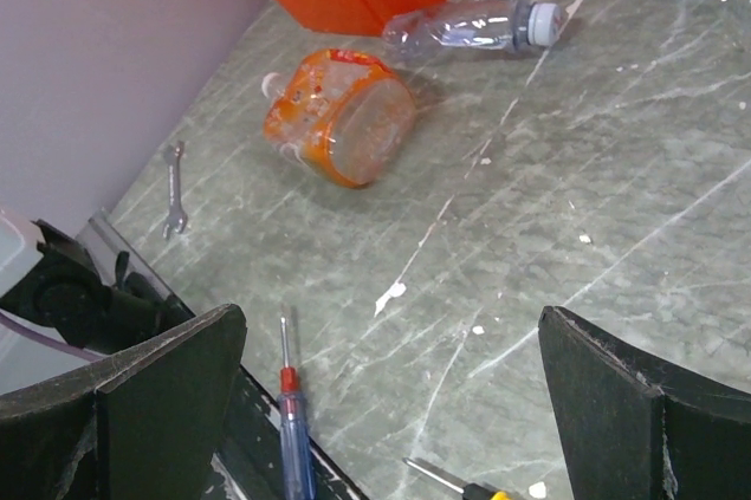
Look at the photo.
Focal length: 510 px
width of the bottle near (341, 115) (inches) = 4.7
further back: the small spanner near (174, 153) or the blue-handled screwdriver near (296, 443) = small spanner
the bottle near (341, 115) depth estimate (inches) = 16.6
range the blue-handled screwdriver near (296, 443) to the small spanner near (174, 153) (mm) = 482
